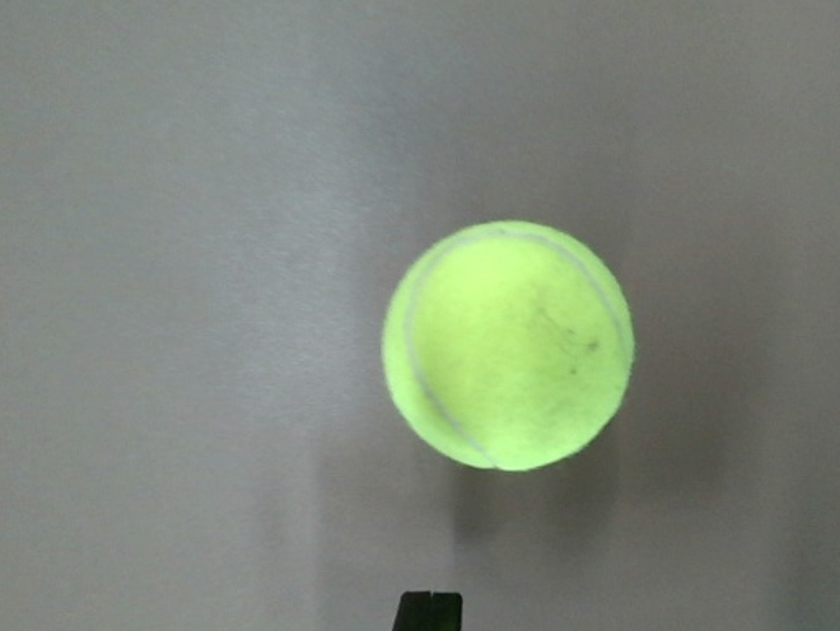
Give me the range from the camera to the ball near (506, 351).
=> 15.3 cm.
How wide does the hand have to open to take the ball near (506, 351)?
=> 6.5 cm.
